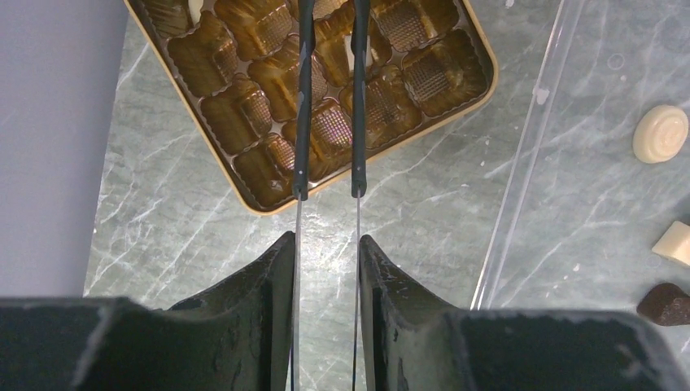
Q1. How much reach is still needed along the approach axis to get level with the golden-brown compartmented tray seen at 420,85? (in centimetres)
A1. 13.8 centimetres.

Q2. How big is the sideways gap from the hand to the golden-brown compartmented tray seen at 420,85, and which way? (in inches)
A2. Right 2.3 inches.

